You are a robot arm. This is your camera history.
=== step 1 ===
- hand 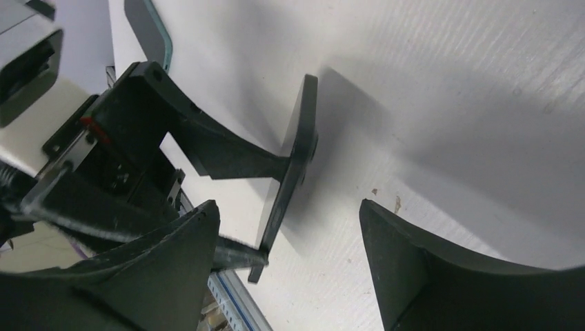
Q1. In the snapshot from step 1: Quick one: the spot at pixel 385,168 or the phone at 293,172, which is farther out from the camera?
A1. the spot at pixel 385,168

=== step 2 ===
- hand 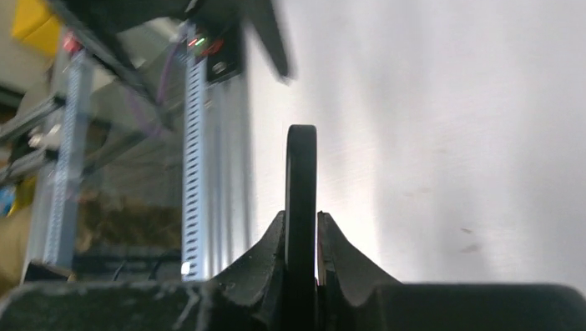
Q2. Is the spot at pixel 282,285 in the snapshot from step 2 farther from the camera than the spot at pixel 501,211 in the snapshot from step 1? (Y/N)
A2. N

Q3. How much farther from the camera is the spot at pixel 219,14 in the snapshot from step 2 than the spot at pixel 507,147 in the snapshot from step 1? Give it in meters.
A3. 0.408 m

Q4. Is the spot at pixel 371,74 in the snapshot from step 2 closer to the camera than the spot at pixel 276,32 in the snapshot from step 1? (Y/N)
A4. N

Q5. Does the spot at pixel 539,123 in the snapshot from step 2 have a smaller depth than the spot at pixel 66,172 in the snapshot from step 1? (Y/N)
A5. N

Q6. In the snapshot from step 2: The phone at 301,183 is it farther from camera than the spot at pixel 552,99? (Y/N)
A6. N

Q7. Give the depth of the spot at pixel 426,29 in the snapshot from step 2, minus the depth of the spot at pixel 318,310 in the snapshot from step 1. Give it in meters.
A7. 0.129 m

